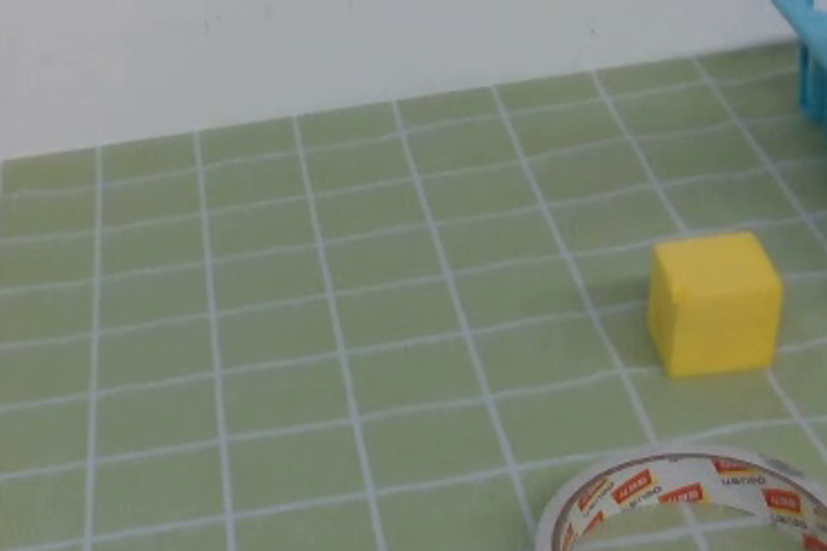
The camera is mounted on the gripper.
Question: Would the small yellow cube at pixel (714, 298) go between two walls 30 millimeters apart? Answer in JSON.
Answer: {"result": false}

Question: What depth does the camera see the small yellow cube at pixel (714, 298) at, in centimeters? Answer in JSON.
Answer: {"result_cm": 48.7}

